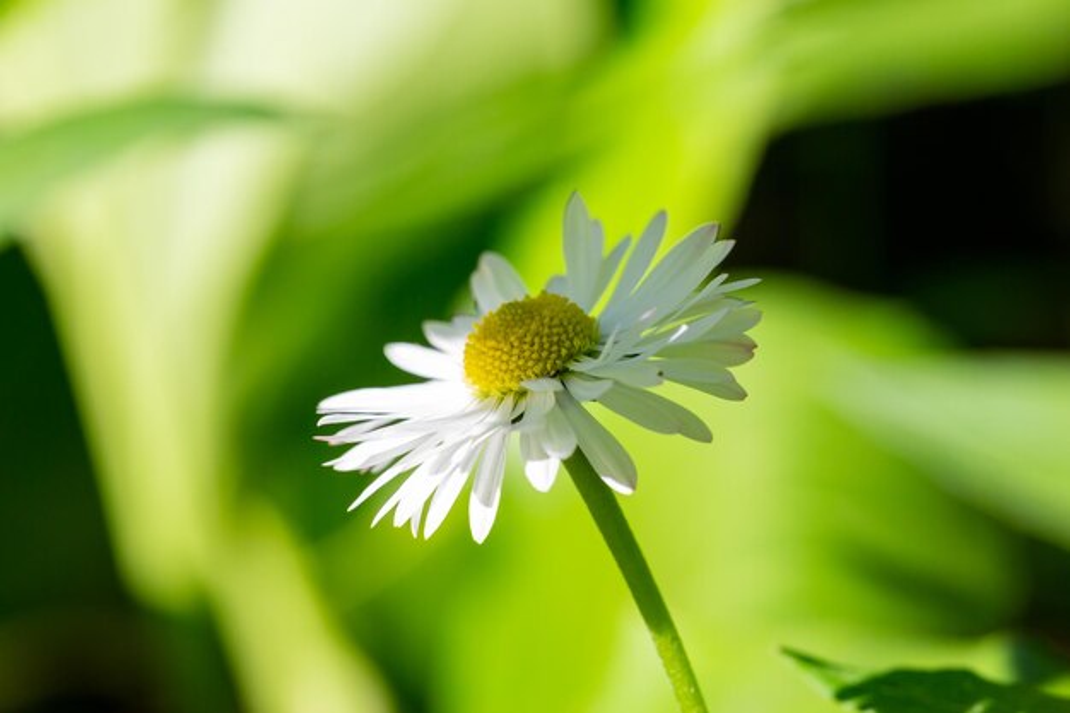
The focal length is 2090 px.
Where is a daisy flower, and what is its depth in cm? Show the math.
Position in the image: (547, 373)
Edge pixels: (335, 469), (756, 281)
Span in the image = sqrt((756 - 335)**2 + (469 - 281)**2) = 461 px
Physical span ~ 2.4 cm
Depth = focal length * physical span / span in the image = 2090 * 2.4 / 461 = 10.9 cm
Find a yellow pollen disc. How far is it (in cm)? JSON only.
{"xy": [525, 342], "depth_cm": 11.0}
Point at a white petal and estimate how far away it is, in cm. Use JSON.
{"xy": [399, 399], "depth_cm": 11.3}
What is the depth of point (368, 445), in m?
0.10
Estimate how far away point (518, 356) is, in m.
0.11
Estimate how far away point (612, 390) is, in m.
0.10
